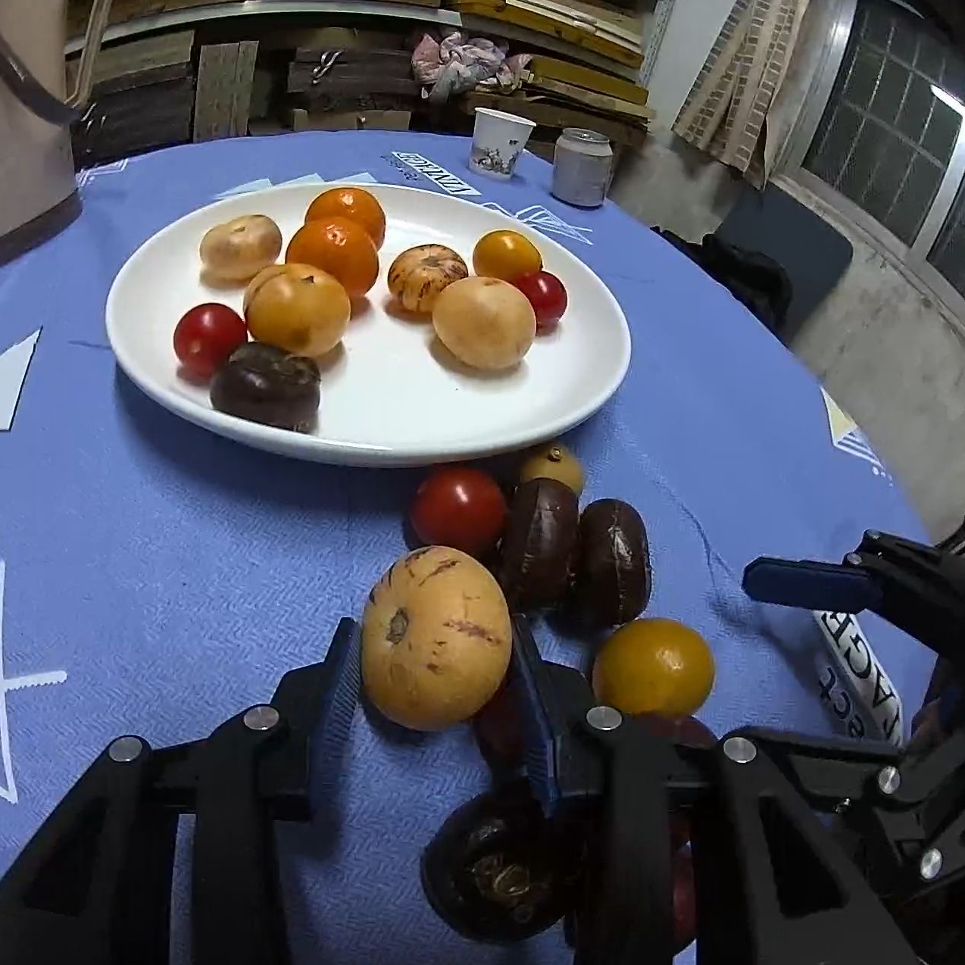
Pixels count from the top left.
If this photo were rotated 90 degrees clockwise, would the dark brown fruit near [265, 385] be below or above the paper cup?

above

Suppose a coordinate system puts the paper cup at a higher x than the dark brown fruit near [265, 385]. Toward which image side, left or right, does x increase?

right

